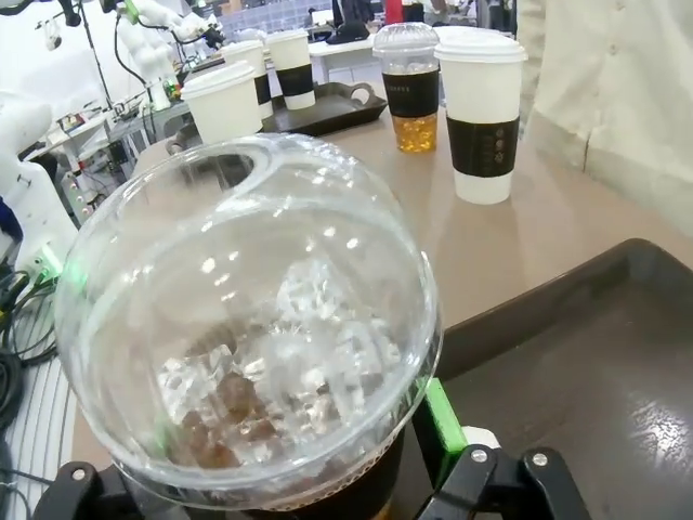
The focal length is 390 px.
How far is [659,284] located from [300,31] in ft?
2.461

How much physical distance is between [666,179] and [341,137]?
0.511m

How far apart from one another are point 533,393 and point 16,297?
0.848 m

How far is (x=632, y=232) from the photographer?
315 millimetres

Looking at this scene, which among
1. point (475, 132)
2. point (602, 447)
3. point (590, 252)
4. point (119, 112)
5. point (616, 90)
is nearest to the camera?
point (602, 447)

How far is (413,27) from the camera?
1.412 ft

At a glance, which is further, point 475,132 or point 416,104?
point 416,104

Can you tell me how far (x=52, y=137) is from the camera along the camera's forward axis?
175.6 cm

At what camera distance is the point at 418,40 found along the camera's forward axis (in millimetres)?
424

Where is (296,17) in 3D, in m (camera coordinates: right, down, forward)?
(-0.820, -4.068, 5.408)

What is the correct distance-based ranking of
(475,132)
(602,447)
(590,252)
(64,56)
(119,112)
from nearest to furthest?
(602,447) < (590,252) < (475,132) < (64,56) < (119,112)

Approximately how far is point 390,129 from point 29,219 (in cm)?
72.6

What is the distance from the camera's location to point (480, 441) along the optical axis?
95mm

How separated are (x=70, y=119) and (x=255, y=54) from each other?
2013 millimetres

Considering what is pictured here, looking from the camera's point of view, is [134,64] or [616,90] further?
[134,64]

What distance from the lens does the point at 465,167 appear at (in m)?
0.375

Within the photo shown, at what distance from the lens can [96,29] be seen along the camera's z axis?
185.1cm

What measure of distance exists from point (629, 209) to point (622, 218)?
0.085ft

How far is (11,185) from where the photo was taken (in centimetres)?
54.6

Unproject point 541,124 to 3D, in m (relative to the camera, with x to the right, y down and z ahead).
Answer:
(0.324, -0.242, 0.566)

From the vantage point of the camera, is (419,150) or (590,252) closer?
(590,252)

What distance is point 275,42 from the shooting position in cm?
67.5

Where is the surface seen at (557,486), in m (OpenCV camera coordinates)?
(0.048, 0.049, 0.071)
